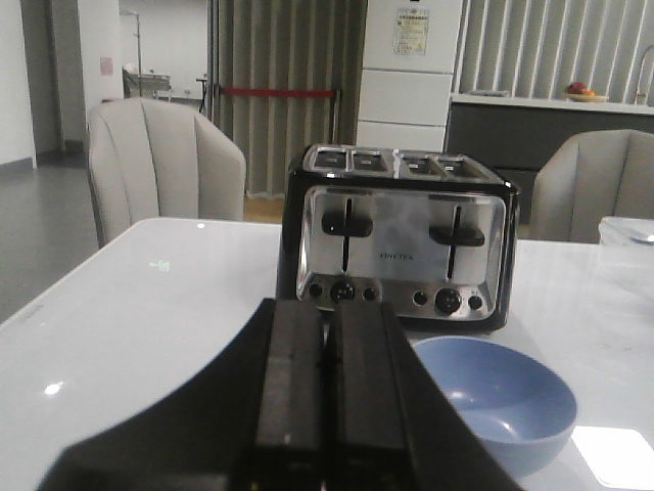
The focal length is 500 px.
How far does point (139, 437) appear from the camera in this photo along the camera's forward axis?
0.066 meters

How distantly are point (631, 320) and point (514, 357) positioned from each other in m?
0.306

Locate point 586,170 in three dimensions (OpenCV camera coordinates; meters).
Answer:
(0.864, -0.175, 1.690)

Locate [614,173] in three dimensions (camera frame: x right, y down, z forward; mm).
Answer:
(951, -164, 1676)

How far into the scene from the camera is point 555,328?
61.0 cm

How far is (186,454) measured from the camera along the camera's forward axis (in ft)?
0.207

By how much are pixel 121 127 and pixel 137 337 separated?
3.701 feet

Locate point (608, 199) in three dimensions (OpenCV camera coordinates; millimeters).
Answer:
(933, -76, 1680)

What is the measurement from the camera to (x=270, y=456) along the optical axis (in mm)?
71

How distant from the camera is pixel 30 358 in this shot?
0.482m

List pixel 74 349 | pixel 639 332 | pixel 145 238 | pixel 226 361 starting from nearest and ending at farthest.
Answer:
pixel 226 361 → pixel 74 349 → pixel 639 332 → pixel 145 238

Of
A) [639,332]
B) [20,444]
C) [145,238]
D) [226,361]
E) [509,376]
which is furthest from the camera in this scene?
[145,238]

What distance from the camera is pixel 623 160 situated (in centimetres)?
167.4

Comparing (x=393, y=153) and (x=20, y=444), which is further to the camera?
(x=393, y=153)

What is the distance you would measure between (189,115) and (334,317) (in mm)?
1665

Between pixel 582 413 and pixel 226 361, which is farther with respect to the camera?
pixel 582 413

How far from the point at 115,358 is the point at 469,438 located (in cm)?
48.3

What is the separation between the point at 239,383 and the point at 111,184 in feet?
5.019

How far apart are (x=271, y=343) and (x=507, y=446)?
0.943 ft

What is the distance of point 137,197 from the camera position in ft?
5.188

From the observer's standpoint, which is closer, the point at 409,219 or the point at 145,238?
the point at 409,219

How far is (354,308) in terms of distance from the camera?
113 millimetres

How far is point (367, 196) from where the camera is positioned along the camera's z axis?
52.6 cm
